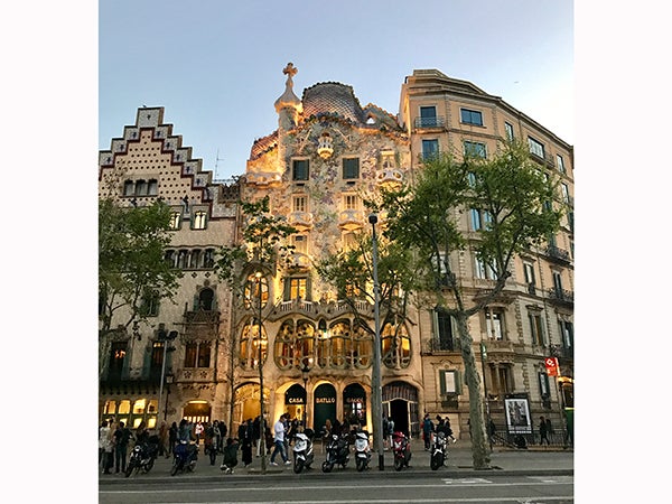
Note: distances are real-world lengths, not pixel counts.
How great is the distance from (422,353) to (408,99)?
18.7 metres

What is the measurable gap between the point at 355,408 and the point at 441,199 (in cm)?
1584

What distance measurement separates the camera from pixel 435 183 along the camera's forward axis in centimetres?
1746

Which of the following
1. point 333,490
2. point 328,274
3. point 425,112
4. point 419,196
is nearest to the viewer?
point 333,490

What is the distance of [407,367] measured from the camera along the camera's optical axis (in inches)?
1095

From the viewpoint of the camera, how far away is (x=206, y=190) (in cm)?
3357

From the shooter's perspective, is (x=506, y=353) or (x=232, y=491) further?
(x=506, y=353)

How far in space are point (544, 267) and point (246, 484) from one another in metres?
27.1

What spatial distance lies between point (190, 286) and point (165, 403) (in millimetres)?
7551

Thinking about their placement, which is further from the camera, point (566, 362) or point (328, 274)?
point (566, 362)

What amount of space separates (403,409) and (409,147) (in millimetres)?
18211

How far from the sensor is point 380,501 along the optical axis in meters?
8.92

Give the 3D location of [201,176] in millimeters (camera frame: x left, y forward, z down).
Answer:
(9927, 33873, -5561)

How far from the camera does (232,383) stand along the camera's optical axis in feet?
81.0

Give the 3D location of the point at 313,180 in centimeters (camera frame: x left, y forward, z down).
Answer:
(167, 3352, -516)

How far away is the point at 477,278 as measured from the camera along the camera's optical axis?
2939cm

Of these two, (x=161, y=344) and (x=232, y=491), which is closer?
(x=232, y=491)

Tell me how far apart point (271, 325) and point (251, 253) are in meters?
4.85

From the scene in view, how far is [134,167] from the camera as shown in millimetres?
34293

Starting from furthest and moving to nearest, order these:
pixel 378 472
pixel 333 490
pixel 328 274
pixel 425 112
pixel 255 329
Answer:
1. pixel 425 112
2. pixel 255 329
3. pixel 328 274
4. pixel 378 472
5. pixel 333 490

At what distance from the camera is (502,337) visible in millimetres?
28743

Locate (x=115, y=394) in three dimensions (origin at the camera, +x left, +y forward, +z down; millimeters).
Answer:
(13551, 28307, 8791)

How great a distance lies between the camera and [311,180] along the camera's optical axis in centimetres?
3352
